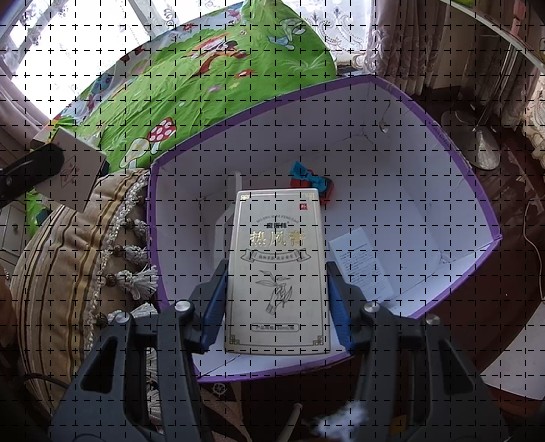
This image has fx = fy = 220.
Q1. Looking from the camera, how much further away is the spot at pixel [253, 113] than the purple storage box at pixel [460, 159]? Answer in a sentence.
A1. From the camera, the spot at pixel [253, 113] is more distant than the purple storage box at pixel [460, 159] by 8.0 cm.

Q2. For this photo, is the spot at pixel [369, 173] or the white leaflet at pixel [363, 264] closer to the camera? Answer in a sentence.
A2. In the comparison between the spot at pixel [369, 173] and the white leaflet at pixel [363, 264], the closer to the camera is the white leaflet at pixel [363, 264].

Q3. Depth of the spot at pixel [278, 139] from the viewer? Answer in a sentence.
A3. The spot at pixel [278, 139] lies at roughly 26.3 cm from the camera.

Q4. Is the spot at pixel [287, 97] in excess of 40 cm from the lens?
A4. no

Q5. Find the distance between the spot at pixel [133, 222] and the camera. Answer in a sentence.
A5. The camera is separated from the spot at pixel [133, 222] by 17.7 cm.

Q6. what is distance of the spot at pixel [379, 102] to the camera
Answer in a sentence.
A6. From the viewpoint of this photo, the spot at pixel [379, 102] is 22.2 cm away.

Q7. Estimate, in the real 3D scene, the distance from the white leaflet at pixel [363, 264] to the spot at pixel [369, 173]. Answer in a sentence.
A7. The estimated distance from the spot at pixel [369, 173] to the white leaflet at pixel [363, 264] is 13.9 cm.

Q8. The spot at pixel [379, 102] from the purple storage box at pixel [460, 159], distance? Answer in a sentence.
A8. The distance from the spot at pixel [379, 102] to the purple storage box at pixel [460, 159] is 13.5 cm.

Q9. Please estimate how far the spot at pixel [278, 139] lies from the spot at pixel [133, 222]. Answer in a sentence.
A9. The actual distance between the spot at pixel [278, 139] and the spot at pixel [133, 222] is close to 19.8 cm.

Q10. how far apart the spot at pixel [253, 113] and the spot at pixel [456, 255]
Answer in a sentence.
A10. Going straight from the spot at pixel [253, 113] to the spot at pixel [456, 255] covers 28.7 cm.

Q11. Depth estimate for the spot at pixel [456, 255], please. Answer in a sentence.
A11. In camera coordinates, the spot at pixel [456, 255] has a depth of 17.9 cm.

